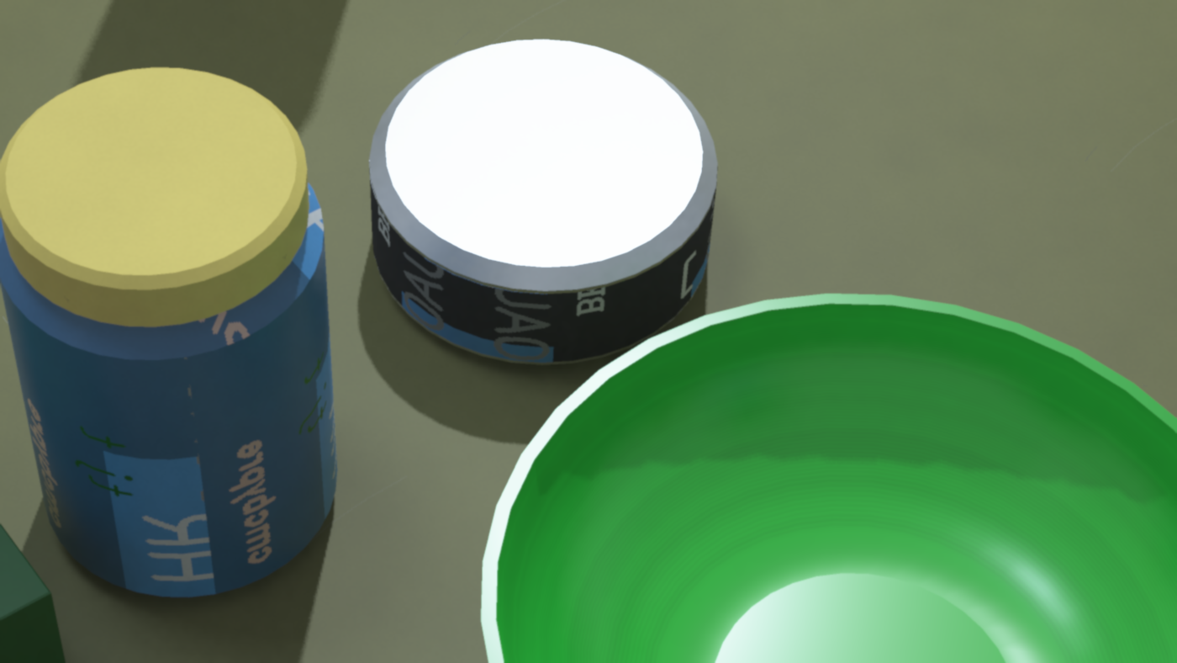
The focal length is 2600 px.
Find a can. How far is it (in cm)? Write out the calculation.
Position in the image: (541, 201)
Endpoints: (370, 189), (712, 215)
Size in the image = √((712 - 370)² + (215 - 189)²) = 343 px
True size ≈ 8.3 cm
Depth = focal length · true size / size in the image = 2600 · 8.3 / 343 = 62.9 cm
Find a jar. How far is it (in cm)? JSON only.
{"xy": [171, 328], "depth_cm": 51.5}
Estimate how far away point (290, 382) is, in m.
0.54
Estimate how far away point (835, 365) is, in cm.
60.1
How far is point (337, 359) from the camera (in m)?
0.63
